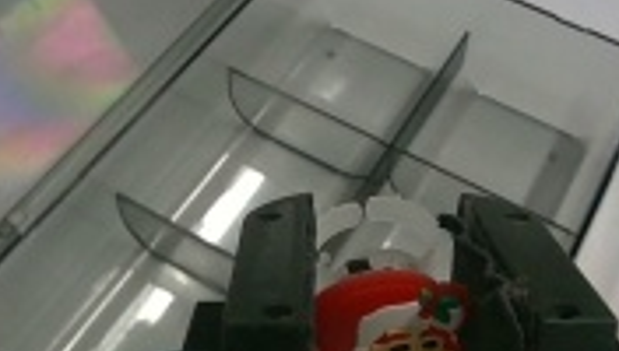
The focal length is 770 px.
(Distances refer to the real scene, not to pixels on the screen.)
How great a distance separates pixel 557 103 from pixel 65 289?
0.576ft

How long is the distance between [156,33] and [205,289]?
11.2 centimetres

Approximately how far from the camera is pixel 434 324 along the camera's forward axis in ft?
0.29

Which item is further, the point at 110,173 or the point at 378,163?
the point at 378,163

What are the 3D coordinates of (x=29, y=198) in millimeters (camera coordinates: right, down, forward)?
(-72, 6, 197)

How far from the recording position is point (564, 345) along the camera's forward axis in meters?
0.07

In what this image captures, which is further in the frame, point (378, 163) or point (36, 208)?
point (378, 163)

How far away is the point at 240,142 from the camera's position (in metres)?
0.26

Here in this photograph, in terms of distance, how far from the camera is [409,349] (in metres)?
0.09

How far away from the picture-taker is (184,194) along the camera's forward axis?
9.71 inches

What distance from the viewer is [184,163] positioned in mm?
250

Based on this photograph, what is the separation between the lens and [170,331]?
22.1 cm

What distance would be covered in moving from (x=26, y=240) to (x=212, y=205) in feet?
0.23

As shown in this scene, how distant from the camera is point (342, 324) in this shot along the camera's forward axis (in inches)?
3.50

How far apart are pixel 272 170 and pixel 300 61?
0.05 meters

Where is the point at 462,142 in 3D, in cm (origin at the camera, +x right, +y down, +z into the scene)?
(5.4, -1.1, 27.1)

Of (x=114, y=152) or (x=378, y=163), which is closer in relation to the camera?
(x=114, y=152)

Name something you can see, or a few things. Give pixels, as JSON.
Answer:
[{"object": "smoky clear compartment box", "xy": [550, 78]}]
